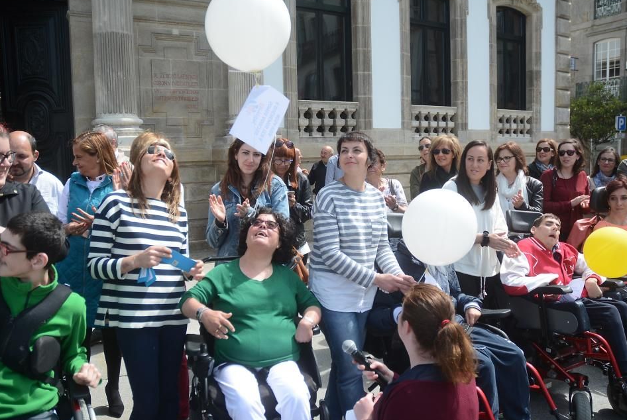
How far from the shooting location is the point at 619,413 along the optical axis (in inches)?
141

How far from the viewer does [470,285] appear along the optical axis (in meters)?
3.66

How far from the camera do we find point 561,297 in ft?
12.0

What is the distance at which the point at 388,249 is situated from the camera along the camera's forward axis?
130 inches

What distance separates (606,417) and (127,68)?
22.1 ft

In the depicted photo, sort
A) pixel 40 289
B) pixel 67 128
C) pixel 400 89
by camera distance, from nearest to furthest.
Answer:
pixel 40 289
pixel 67 128
pixel 400 89

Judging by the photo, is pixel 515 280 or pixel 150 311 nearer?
pixel 150 311

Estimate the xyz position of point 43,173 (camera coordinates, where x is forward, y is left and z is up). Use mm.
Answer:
(4073, 2056, 275)

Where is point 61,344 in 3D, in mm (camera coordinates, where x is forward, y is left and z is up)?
(2368, 1115, -595)

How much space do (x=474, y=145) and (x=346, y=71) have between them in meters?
7.16

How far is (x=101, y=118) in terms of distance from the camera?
7.19 metres

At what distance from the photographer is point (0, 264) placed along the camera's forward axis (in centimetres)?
225

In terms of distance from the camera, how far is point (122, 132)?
713cm

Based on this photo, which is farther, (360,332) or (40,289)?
(360,332)

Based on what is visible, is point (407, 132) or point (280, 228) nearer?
point (280, 228)

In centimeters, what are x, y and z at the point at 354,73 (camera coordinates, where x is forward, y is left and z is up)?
(1028, -79, 263)

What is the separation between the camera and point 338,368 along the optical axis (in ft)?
9.94

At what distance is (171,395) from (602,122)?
29.1m

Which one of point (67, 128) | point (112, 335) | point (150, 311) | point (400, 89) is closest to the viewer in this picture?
point (150, 311)

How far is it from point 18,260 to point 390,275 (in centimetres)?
186

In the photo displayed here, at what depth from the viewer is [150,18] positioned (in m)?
7.80

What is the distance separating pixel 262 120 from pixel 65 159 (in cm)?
561

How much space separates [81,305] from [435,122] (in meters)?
10.0
